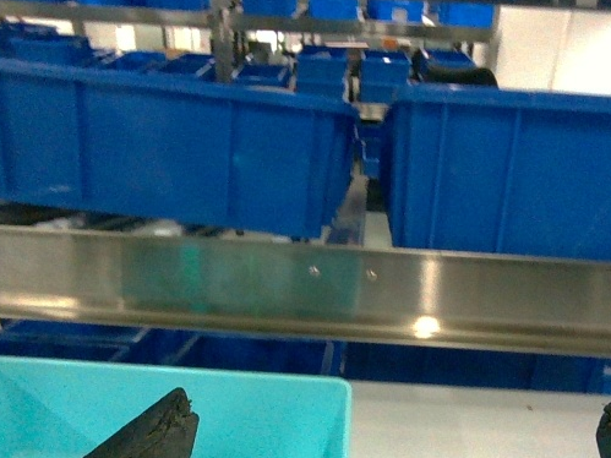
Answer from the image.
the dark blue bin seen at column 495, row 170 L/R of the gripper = right
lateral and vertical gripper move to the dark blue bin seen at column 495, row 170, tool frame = right: 12.3 cm; down: 6.2 cm
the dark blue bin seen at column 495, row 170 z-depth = 46.7 cm
